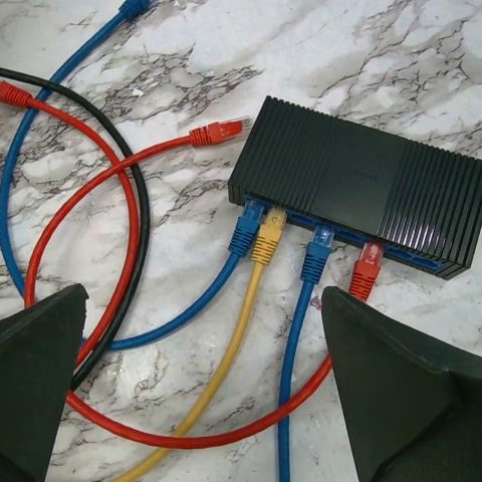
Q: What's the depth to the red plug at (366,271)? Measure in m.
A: 0.220 metres.
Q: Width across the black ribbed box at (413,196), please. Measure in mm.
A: 68 millimetres.
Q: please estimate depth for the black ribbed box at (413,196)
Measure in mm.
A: 220 millimetres.
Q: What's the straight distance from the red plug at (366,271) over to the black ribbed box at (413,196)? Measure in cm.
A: 5.0 centimetres.
